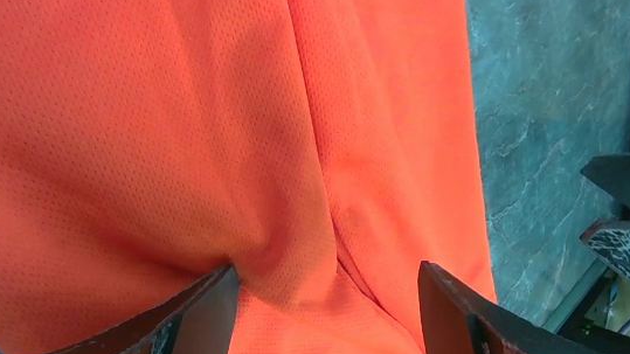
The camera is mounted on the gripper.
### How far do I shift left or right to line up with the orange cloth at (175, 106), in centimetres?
Something like 4.0 cm to the left.

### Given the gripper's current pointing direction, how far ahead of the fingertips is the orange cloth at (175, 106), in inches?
0.8 in in the pointing direction.

